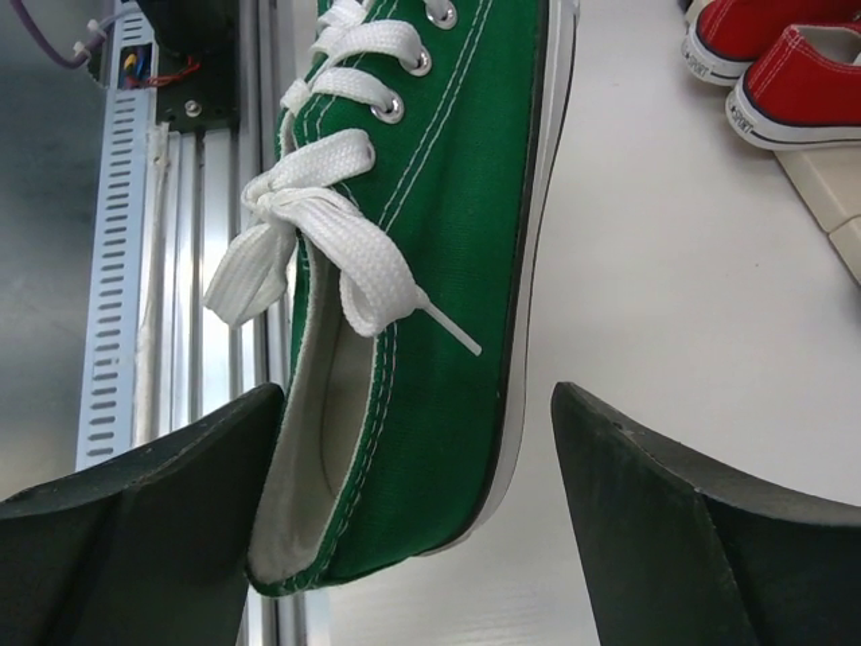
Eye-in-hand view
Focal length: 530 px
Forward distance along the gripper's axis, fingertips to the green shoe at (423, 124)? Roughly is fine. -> About 2 in.
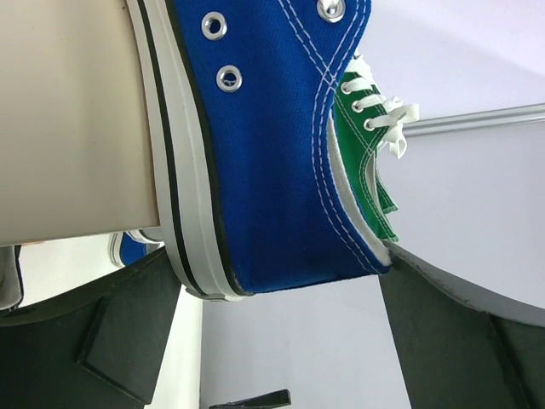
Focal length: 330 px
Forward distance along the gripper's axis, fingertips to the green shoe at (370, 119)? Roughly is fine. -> About 5 in.
